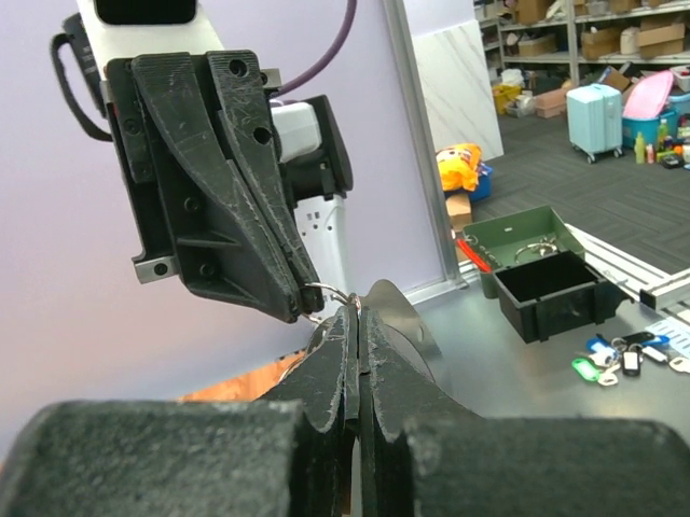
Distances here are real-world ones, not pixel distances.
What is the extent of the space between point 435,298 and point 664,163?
299.6cm

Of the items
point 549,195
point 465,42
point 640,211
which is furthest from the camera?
point 465,42

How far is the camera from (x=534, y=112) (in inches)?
188.26

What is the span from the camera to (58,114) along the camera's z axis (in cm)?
71.3

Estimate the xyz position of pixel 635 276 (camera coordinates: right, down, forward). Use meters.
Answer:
(0.502, 0.031, 0.781)

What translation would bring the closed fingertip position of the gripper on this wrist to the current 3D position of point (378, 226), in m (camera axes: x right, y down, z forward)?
(0.061, -0.079, 0.730)

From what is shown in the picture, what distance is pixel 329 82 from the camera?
30.19 inches

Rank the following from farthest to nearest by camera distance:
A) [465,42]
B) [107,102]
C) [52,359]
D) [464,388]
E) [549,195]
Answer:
[465,42] > [549,195] > [52,359] > [464,388] > [107,102]

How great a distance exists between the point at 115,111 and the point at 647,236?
2.705 metres

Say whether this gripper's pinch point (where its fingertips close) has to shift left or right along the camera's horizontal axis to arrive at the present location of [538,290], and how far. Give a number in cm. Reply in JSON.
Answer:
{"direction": "right", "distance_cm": 32.7}

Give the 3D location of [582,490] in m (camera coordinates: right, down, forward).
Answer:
(0.016, 0.016, 0.030)

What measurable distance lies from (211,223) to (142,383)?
2.694 ft

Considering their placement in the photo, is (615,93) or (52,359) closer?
(52,359)

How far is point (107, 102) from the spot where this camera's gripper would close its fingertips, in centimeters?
14.2

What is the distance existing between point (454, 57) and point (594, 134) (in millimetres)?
1271

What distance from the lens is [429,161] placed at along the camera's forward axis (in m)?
0.840

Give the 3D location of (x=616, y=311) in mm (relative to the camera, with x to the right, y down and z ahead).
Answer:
(428, 84, 715)

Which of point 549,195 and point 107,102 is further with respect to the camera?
point 549,195

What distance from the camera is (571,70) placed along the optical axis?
4.671 meters

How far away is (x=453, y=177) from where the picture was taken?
3.092m

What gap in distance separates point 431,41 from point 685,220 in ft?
7.581

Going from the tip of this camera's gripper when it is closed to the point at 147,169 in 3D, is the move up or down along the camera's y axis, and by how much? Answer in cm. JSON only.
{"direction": "up", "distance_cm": 5.7}

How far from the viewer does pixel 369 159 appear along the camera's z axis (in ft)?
2.716

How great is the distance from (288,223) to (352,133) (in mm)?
663

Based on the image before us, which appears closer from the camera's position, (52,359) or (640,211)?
(52,359)

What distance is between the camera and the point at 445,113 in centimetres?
390.9

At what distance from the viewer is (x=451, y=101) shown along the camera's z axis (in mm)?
3892
